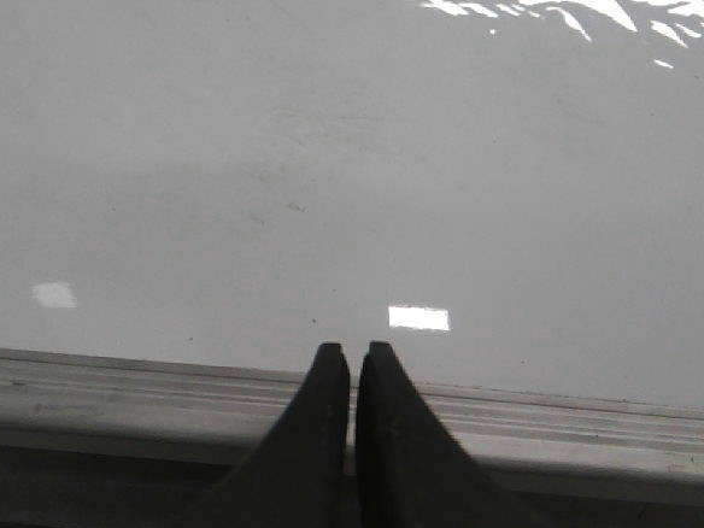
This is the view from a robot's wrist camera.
[INFO] EE vertical move in image to aim at the board at pixel (332,169): up
[INFO] jaw tips to the board at pixel (332,169) forward along the tool axis: 8 centimetres
